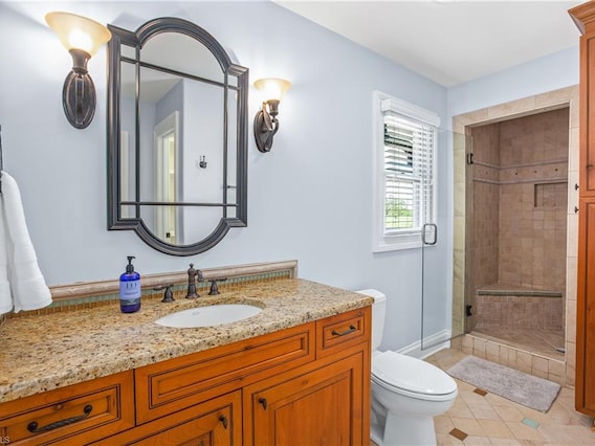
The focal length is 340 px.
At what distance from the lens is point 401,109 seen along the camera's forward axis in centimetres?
263

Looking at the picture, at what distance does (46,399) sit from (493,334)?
11.2 ft

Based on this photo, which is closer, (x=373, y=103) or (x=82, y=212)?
(x=82, y=212)

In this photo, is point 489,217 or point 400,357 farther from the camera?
point 489,217

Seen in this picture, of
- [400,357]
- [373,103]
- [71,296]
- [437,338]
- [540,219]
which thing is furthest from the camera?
[540,219]

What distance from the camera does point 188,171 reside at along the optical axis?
1.63m

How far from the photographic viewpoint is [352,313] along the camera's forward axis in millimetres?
1493

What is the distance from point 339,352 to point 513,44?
244 centimetres

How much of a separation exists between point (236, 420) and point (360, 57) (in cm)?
233

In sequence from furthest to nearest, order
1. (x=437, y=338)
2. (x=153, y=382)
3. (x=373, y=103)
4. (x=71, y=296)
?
(x=437, y=338) > (x=373, y=103) > (x=71, y=296) > (x=153, y=382)

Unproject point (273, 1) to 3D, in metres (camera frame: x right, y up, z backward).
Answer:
(-0.13, 1.25, -1.90)

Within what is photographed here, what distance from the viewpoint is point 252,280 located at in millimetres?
1845

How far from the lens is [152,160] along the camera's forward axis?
1.53 metres

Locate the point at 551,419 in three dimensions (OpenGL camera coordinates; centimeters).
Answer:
(160, -124, -211)

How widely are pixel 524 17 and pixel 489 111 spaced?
0.91 meters

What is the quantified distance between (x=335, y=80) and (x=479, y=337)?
2517 mm

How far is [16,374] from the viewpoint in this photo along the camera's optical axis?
817 millimetres

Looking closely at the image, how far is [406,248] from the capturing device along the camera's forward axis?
2.76 metres

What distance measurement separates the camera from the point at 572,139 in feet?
7.98

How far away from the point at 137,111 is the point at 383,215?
70.3 inches

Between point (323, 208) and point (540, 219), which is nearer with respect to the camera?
point (323, 208)

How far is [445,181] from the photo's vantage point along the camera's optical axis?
10.0 ft

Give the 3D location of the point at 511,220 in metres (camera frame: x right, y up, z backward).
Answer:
(2.50, 0.03, -3.90)
